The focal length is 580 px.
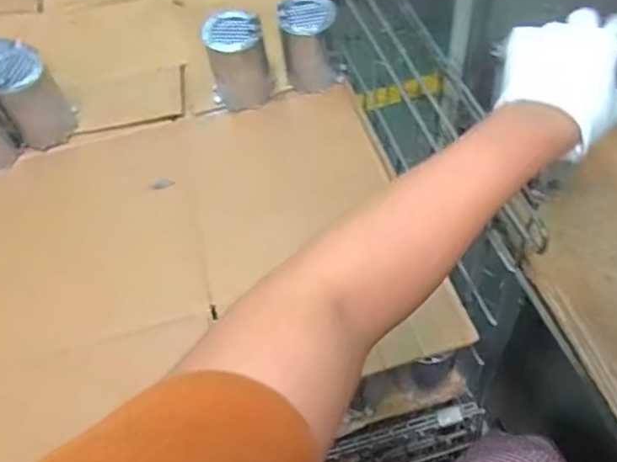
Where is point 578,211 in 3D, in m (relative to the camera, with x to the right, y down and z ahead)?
(0.267, -0.018, 0.551)

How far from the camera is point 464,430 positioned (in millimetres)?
801

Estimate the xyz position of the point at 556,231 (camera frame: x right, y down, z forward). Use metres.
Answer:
(0.240, 0.001, 0.538)

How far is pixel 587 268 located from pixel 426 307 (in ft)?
0.635

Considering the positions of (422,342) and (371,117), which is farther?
(371,117)

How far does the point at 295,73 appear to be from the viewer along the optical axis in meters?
0.915

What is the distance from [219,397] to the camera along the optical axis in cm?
21.6

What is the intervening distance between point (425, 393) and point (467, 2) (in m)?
0.460

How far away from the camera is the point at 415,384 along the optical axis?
72.6 cm

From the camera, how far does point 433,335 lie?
64.6 cm

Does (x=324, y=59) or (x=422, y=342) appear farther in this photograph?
(x=324, y=59)

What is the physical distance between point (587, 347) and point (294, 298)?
0.295m

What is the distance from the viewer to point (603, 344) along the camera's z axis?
45.6 cm

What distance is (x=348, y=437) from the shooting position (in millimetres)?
731

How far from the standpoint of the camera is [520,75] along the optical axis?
1.442 feet

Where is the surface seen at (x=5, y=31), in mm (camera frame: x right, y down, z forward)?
(-523, -342, 1096)

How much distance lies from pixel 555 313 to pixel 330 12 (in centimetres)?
57.6

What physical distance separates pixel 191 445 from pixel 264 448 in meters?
0.028

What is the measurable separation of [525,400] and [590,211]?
1.617ft

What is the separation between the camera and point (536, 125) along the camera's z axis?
1.268 feet
